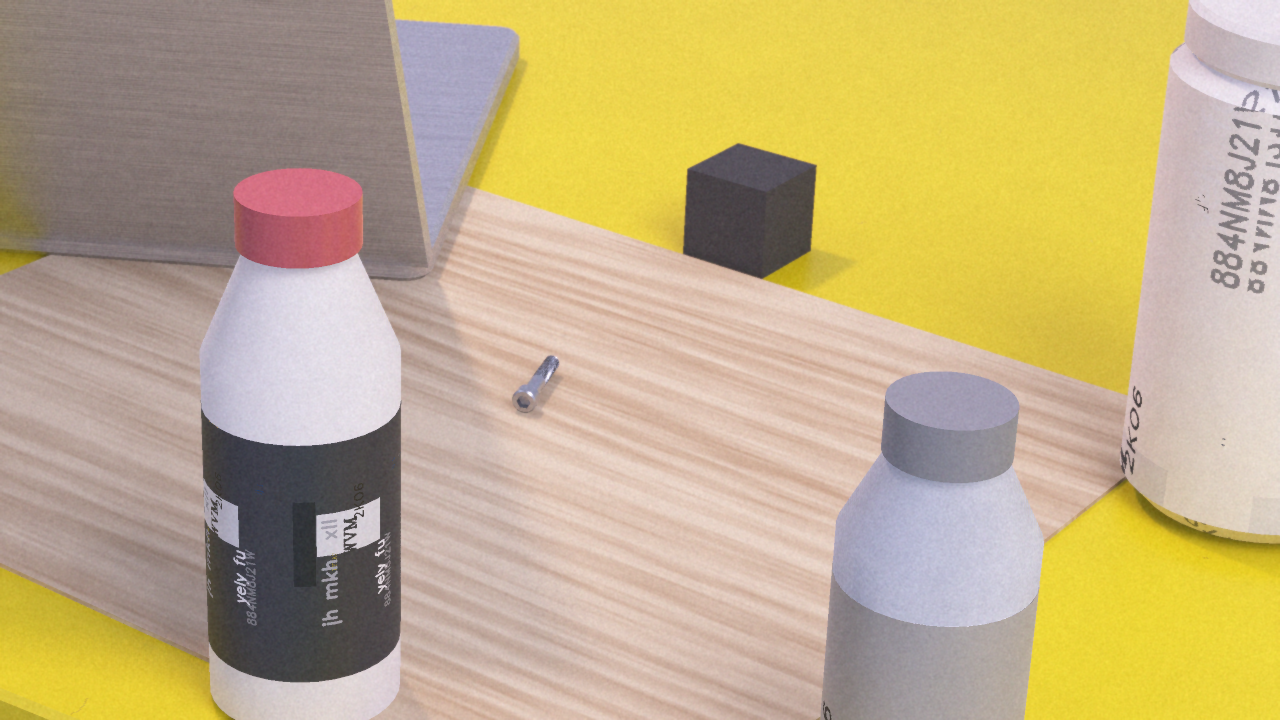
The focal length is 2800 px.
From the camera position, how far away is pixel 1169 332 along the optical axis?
2.578ft

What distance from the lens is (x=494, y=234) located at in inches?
38.60

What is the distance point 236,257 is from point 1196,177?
33.8 centimetres

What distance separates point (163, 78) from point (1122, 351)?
320mm

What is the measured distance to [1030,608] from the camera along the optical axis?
0.636 metres

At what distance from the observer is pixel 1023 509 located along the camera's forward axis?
63.1cm

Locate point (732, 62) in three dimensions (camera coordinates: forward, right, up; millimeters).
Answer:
(1158, 38, 123)

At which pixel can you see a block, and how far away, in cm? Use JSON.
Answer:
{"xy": [749, 210], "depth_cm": 95.0}

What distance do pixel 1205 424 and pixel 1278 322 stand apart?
0.126 ft

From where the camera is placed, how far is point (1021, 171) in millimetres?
1059

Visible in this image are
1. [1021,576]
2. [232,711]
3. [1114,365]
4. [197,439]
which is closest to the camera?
[1021,576]

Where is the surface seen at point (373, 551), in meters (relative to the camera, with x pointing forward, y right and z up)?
(0.679, -0.065, -0.046)

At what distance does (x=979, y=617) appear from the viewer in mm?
625

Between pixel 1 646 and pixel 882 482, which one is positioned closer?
pixel 882 482

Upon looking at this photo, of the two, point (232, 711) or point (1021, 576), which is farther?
point (232, 711)

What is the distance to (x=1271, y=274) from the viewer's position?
0.758 metres

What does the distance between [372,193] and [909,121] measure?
0.927ft

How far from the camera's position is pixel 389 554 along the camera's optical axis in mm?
686
